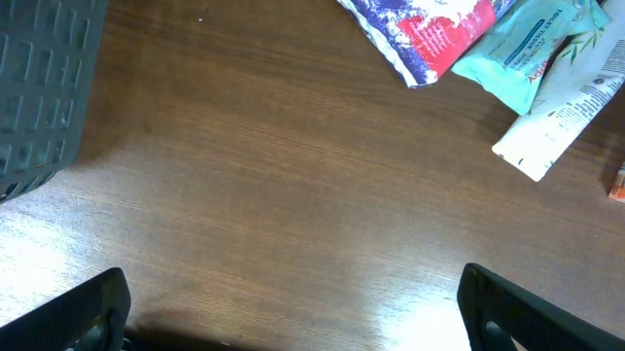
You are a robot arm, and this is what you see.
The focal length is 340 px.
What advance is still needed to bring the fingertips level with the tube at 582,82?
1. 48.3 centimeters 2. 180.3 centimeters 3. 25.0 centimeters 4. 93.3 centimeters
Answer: 3
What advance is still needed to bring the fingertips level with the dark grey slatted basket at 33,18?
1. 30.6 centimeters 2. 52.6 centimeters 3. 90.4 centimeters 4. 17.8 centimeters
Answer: 4
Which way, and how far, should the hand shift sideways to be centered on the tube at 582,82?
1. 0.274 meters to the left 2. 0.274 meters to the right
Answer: 2
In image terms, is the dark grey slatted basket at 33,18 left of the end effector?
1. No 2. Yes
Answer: 2
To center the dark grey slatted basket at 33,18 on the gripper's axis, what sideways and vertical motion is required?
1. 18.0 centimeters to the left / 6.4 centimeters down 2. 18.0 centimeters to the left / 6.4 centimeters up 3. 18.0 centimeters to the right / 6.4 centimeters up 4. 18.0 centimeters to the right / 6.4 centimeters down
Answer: 2
